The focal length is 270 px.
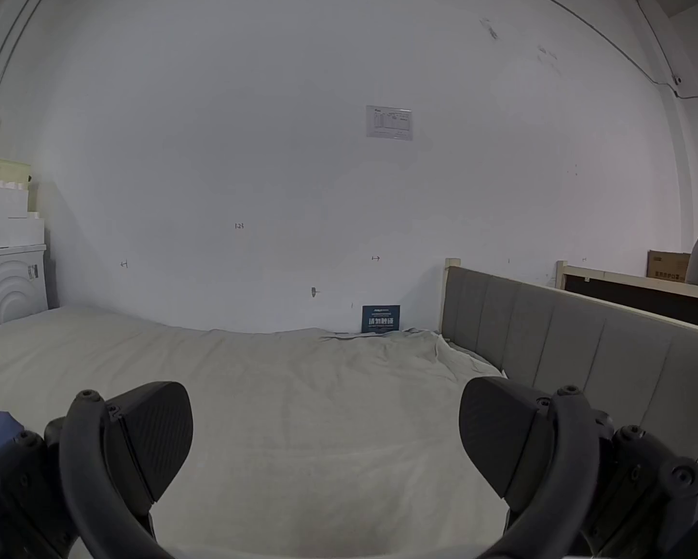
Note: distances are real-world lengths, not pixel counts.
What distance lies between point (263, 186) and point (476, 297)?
3.220 ft

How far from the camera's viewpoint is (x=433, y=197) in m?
1.217

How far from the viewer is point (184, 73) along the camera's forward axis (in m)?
0.958

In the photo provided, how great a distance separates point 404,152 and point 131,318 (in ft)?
5.114

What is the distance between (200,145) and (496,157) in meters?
1.489

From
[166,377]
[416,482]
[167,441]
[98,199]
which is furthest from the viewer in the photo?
[98,199]

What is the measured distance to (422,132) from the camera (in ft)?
3.807

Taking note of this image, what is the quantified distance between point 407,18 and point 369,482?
1.932m

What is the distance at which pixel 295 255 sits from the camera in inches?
46.60

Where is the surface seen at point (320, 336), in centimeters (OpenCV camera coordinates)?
(-12.0, 24.3, 114.3)

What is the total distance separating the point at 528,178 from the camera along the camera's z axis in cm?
126.4

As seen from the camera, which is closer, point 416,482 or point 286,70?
point 416,482

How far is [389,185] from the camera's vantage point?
1.184 metres

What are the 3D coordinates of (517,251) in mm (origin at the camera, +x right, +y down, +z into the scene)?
(922, -133, 1321)

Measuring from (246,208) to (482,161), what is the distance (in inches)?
46.64

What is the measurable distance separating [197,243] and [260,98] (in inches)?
29.39

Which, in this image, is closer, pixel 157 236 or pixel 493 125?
pixel 157 236

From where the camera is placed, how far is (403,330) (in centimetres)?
122.8

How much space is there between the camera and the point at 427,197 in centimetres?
121.4

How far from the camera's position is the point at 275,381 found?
747 mm

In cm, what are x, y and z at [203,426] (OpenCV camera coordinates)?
(-31.2, 33.6, 49.8)

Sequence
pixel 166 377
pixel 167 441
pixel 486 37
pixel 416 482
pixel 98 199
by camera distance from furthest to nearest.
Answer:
pixel 486 37 → pixel 98 199 → pixel 166 377 → pixel 416 482 → pixel 167 441
